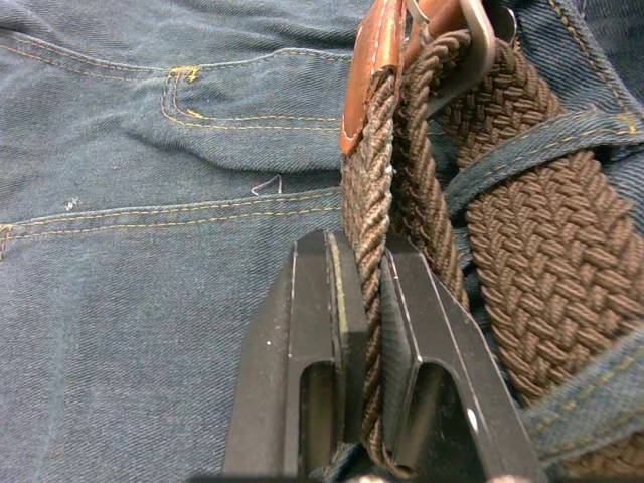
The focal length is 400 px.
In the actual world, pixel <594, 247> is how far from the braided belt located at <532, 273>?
About 0.5 inches
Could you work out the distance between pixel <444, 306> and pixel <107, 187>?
About 6.5 inches
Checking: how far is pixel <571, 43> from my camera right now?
About 4.3 inches
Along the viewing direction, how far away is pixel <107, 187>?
About 7.0 inches
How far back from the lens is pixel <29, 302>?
About 6.4 inches
